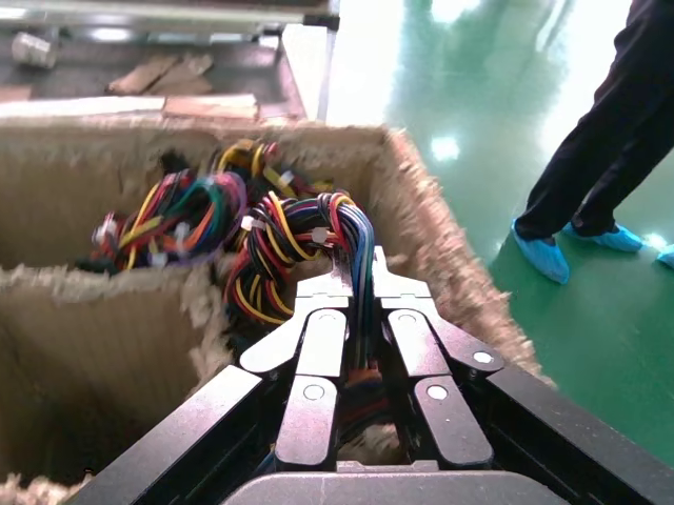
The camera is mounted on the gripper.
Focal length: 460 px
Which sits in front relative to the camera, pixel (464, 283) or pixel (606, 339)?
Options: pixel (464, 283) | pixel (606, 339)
pixel (464, 283)

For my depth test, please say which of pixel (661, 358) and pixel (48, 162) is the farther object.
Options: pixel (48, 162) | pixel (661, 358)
pixel (661, 358)

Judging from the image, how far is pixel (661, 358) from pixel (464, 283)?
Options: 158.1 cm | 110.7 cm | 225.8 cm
158.1 cm

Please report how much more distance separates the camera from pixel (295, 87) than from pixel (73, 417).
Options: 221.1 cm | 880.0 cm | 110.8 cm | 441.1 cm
110.8 cm

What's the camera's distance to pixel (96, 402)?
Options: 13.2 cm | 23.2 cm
23.2 cm

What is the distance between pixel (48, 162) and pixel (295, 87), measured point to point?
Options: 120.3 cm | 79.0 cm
120.3 cm

